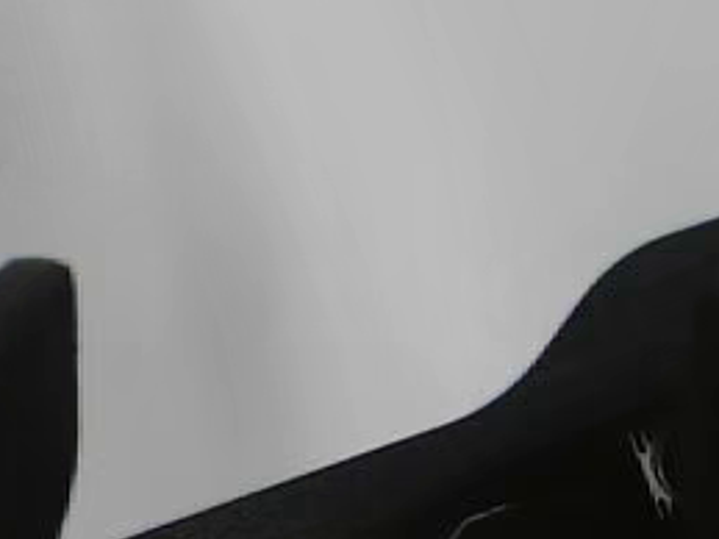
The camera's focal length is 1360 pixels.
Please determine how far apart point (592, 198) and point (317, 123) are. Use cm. 7.4 cm.
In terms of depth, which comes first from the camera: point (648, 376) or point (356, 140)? Point (356, 140).
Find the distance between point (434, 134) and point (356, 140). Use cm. 2.0 cm.
